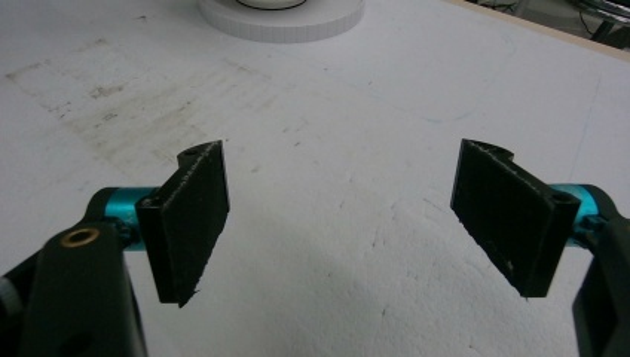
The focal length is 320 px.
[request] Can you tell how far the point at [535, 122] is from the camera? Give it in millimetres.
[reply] 226 mm.
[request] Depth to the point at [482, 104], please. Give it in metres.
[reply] 0.24 m.
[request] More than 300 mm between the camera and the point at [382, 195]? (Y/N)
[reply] N.
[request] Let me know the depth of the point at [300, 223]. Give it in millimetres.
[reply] 166 mm.
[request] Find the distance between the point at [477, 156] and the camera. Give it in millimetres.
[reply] 98 mm.
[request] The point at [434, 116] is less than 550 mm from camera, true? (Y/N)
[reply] Y.
